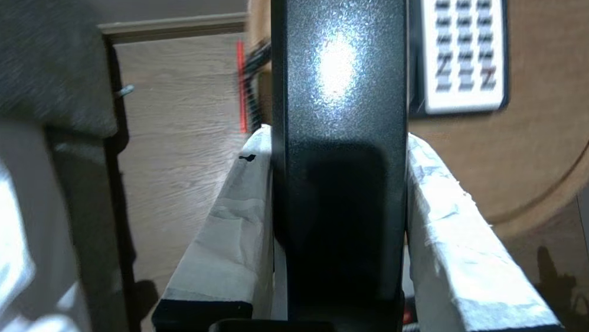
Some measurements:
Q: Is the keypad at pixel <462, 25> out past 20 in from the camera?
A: nope
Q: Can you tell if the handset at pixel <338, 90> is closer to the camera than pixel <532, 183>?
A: yep
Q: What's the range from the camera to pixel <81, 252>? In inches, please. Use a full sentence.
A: From the viewpoint of this photo, pixel <81, 252> is 24.1 in away.
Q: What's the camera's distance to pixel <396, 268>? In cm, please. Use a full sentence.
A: The depth of pixel <396, 268> is 11.4 cm.
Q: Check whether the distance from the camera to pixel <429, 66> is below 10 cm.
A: nope
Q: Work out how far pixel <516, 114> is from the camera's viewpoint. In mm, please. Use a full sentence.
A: Seen from the camera, pixel <516, 114> lies at a depth of 405 mm.
